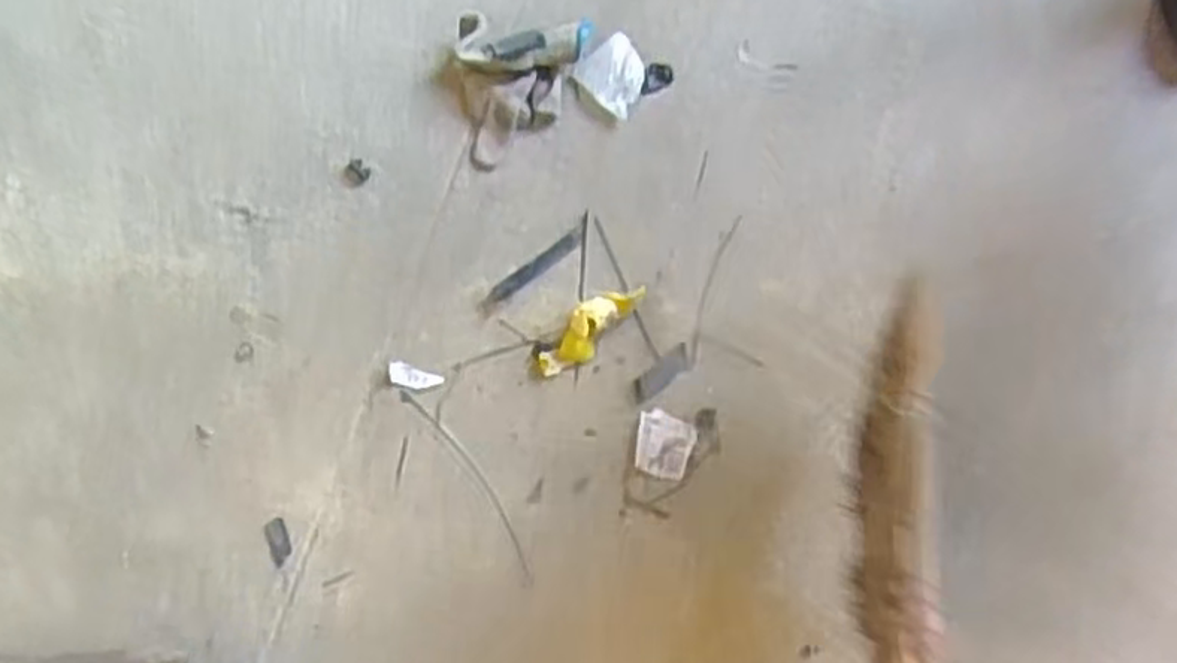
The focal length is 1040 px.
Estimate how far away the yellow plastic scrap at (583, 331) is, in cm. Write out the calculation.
Opposite edges: (547, 378), (641, 286)
Physical size: about 13.6 cm
Size in the image = sqrt((641 - 547)^2 + (378 - 286)^2) = 132 px
Distance = focal length * physical size / size in the image = 1040 * 13.6 / 132 = 107.2 cm
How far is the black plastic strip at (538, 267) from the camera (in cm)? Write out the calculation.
Opposite edges: (483, 305), (581, 233)
Physical size: about 12.6 cm
Size in the image = sqrt((581 - 483)^2 + (305 - 233)^2) = 122 px
Distance = focal length * physical size / size in the image = 1040 * 12.6 / 122 = 107.4 cm
